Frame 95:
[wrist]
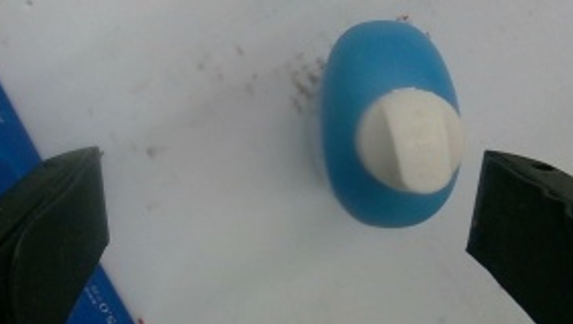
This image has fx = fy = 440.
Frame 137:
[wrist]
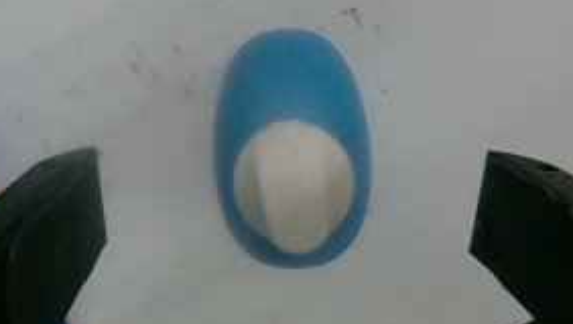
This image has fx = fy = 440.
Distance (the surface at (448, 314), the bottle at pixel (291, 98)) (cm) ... 25.0
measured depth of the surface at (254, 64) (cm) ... 14.6
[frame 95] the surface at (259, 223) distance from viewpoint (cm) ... 33.6
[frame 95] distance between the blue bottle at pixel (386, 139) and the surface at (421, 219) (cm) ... 5.2
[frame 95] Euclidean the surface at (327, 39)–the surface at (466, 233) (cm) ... 17.4
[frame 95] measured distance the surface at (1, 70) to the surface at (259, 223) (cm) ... 23.9
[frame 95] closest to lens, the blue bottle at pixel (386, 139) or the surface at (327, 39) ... blue bottle at pixel (386, 139)
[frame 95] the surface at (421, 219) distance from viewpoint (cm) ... 17.7
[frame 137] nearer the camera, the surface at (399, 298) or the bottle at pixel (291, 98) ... bottle at pixel (291, 98)
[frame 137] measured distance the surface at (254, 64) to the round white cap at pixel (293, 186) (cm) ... 5.3
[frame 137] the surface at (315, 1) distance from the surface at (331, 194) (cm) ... 21.7
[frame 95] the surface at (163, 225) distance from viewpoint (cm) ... 33.6
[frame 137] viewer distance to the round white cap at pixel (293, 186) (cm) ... 11.2
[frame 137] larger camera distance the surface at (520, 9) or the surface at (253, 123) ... surface at (520, 9)
